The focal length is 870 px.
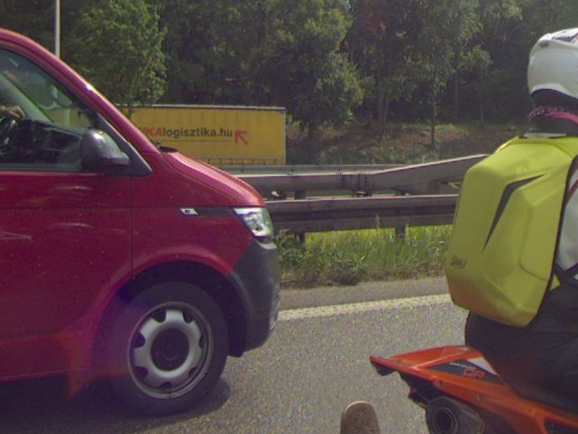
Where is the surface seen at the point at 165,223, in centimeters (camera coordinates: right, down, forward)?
(-62, 3, 442)

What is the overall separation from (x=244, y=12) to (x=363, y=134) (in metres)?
62.9

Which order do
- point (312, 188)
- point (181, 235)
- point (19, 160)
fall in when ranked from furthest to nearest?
point (181, 235), point (19, 160), point (312, 188)

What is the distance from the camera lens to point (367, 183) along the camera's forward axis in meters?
1.84

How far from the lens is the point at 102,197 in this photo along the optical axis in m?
4.22

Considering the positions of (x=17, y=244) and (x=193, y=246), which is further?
(x=193, y=246)

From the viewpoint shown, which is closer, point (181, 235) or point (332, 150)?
point (332, 150)

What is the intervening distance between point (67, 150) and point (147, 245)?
602 millimetres

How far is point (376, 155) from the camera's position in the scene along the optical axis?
76.0 inches

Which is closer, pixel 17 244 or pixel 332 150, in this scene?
pixel 332 150

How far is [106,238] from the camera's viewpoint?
4.28m

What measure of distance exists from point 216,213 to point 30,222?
3.17 ft

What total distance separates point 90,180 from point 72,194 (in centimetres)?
11

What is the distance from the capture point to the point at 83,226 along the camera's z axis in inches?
164

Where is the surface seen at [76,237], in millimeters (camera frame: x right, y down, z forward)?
(-1008, 92, 4182)

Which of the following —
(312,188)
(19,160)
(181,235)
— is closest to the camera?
(312,188)

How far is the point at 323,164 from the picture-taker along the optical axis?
1927 millimetres

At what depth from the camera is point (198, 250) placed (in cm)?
451

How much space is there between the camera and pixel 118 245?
429cm

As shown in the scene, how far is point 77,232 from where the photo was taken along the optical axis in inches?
165

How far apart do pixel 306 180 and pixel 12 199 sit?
2522mm

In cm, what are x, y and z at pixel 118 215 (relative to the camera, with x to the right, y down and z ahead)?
(-83, -1, 429)

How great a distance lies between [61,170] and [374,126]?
2449 mm
